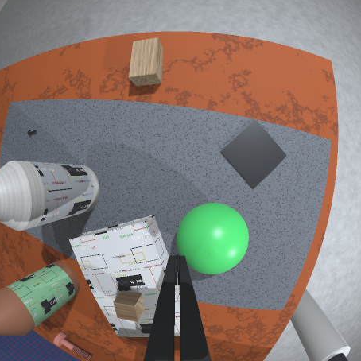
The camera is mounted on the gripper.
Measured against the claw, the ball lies right.
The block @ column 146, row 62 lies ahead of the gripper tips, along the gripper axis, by eleven centimetres.
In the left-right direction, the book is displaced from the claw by six centimetres to the left.
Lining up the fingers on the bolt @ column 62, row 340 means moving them twenty-five centimetres to the left and thirty-one centimetres down.
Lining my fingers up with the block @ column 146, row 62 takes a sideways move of four centimetres to the left.
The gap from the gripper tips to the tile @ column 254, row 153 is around fifteen centimetres.
